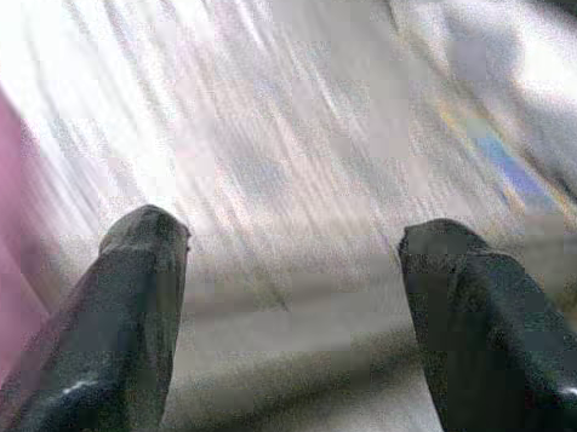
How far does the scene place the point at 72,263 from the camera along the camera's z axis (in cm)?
23.2

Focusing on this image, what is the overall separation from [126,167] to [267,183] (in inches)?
4.37

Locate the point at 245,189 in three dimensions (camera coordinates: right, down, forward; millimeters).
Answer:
(-31, -19, 352)

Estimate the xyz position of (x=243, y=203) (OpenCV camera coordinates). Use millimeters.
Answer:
(-32, -8, 340)

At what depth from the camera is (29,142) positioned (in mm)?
264

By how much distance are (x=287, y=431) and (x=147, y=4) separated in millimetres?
646

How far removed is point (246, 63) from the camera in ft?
1.58

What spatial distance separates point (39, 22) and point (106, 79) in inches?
2.61

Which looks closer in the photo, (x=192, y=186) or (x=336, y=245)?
(x=192, y=186)

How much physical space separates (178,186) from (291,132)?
15.5 cm

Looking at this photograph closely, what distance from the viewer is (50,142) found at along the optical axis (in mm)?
274

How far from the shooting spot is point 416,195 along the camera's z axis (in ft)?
1.65

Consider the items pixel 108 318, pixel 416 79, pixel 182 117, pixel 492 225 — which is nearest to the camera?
pixel 108 318

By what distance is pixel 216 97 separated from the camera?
0.41m

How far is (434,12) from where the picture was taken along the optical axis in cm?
96.2

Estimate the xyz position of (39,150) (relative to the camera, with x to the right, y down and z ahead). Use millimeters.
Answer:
(-138, -36, 264)

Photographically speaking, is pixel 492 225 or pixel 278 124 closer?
pixel 278 124

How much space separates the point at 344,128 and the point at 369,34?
0.33 meters

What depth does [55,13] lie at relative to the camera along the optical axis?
363 millimetres

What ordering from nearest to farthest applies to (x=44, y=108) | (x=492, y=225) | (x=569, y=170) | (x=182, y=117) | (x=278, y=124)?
(x=44, y=108)
(x=182, y=117)
(x=278, y=124)
(x=492, y=225)
(x=569, y=170)

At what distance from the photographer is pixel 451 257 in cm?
8.1

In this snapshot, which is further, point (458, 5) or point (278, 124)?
point (458, 5)

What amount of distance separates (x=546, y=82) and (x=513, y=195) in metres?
0.29
